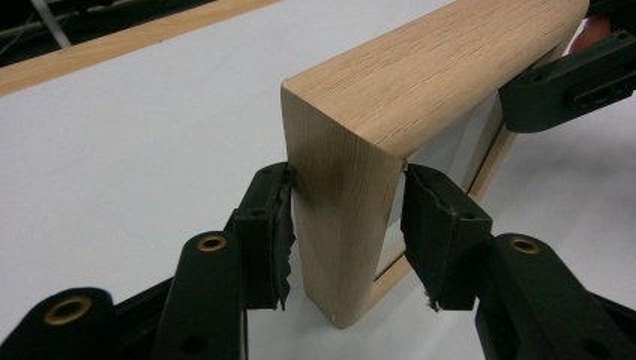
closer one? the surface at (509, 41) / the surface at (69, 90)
the surface at (509, 41)
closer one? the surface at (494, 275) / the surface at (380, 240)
the surface at (494, 275)
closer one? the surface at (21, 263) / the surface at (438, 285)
the surface at (438, 285)
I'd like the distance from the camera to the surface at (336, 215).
~90 mm
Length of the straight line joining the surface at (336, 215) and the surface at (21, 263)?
~191 mm
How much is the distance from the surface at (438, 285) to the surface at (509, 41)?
~75 mm
